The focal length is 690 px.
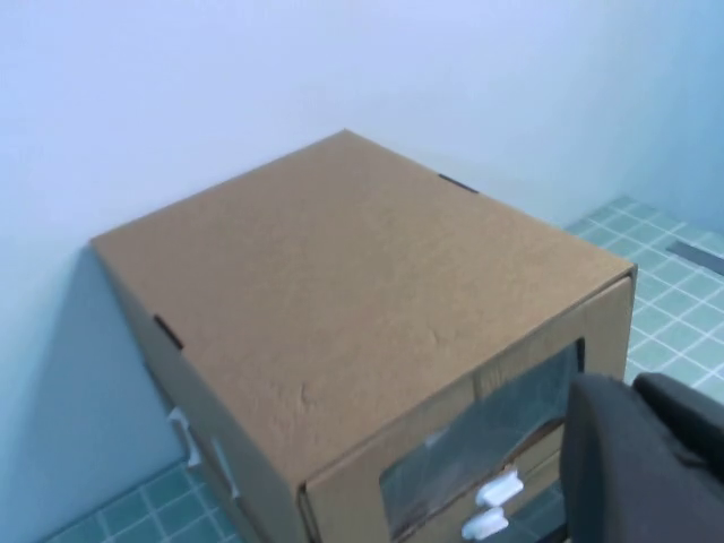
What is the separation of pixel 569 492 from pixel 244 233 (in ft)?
1.524

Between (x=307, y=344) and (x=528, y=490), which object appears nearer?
(x=307, y=344)

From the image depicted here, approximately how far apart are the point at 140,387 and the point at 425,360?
376 mm

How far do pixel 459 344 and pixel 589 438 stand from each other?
316 mm

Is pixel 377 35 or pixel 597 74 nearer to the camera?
pixel 377 35

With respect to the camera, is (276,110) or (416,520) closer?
(416,520)

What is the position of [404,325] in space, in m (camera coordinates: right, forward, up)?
(0.025, 0.434, -0.030)

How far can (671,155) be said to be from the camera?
102.0cm

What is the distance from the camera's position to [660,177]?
1.031 m

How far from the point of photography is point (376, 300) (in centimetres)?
45.9

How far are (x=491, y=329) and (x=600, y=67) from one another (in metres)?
0.551

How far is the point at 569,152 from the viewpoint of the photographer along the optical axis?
88.4cm

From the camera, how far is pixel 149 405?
0.693 m

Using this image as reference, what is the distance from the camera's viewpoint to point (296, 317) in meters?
0.456

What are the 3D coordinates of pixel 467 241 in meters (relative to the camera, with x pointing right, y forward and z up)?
(0.075, 0.502, 0.027)

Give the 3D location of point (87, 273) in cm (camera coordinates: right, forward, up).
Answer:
(-23.4, 58.7, 0.4)

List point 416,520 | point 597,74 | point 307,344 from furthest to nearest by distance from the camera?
1. point 597,74
2. point 416,520
3. point 307,344

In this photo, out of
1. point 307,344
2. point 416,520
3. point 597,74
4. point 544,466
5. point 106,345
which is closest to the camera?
point 307,344

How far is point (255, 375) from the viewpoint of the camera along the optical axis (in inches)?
16.47

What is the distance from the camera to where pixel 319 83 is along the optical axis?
0.630 meters

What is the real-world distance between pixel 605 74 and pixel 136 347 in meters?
0.635

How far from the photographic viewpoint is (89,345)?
2.037ft

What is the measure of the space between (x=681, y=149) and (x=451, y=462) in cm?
75.8
